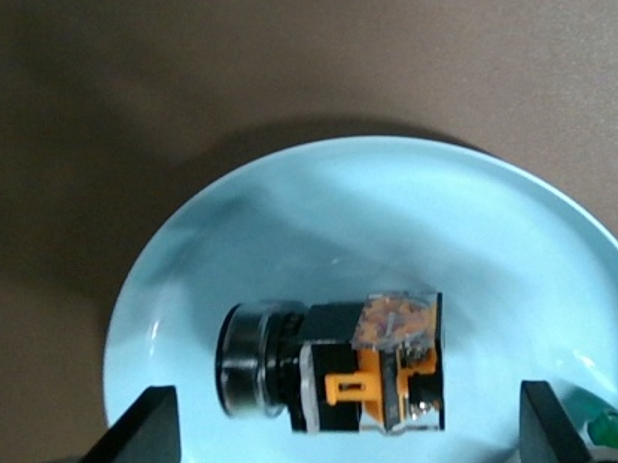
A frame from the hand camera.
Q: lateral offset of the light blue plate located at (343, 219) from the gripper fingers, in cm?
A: Left 0.4 cm
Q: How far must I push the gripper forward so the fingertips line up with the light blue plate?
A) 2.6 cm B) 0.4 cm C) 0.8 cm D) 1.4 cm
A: A
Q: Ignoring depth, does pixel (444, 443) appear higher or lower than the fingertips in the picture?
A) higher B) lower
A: B
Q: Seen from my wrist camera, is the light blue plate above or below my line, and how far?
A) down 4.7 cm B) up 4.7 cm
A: B
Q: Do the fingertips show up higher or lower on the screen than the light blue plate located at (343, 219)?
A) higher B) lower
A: B
